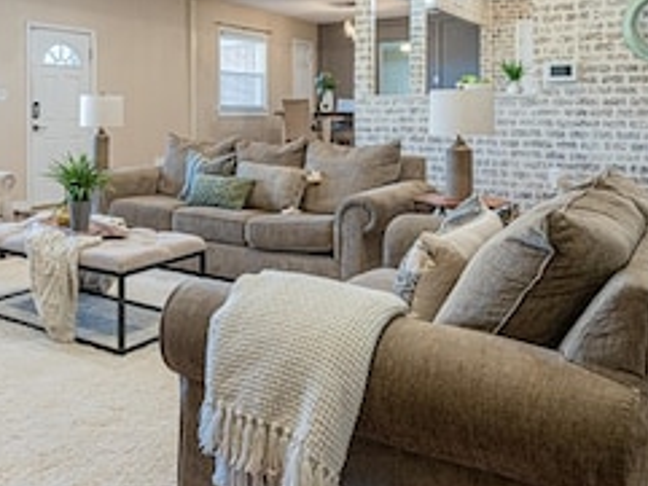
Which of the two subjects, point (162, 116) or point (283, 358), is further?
point (162, 116)

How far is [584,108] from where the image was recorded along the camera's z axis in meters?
5.69

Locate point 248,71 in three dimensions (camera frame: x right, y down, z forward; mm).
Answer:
(-1117, -2515, 10189)

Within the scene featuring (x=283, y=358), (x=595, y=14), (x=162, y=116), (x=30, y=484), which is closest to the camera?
(x=283, y=358)

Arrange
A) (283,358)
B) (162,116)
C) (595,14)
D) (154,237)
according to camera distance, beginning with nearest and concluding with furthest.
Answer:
(283,358) < (154,237) < (595,14) < (162,116)

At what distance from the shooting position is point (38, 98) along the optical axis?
6849 mm

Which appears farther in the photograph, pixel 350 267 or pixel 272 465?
pixel 350 267

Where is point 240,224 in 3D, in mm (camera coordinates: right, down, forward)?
(-524, -130, 4370)

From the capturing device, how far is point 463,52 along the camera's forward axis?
6951 millimetres

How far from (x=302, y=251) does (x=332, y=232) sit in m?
0.21

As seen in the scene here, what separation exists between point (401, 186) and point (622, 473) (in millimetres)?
3004

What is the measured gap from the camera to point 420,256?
6.36ft

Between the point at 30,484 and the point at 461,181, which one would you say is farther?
the point at 461,181

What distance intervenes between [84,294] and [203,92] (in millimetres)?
5767

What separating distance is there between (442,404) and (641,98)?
15.4ft

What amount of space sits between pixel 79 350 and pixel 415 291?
1806mm

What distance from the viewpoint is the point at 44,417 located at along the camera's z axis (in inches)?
97.3

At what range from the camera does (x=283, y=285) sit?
173 centimetres

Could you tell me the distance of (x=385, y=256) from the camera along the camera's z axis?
12.3 ft

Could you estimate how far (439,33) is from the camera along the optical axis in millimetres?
6513

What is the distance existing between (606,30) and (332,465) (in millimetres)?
4886

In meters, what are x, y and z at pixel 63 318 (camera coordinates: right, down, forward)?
(-1.20, 0.34, 3.23)

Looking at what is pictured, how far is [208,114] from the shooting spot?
9.26 metres
